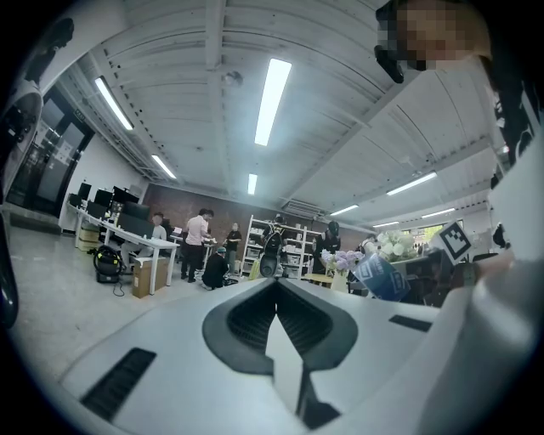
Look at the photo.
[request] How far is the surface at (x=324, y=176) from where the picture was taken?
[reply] 2.97 m
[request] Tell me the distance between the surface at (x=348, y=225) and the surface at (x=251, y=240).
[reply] 3.92 m
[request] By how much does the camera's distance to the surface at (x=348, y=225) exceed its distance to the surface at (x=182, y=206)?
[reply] 0.75 m
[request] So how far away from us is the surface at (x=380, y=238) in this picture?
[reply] 0.44 m
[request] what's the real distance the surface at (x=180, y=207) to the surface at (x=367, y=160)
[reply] 5.67 m
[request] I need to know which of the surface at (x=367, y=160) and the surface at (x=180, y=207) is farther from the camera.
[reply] the surface at (x=180, y=207)
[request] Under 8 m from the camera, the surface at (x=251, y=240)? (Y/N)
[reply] Y
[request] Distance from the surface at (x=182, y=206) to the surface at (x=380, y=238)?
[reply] 5.28 m
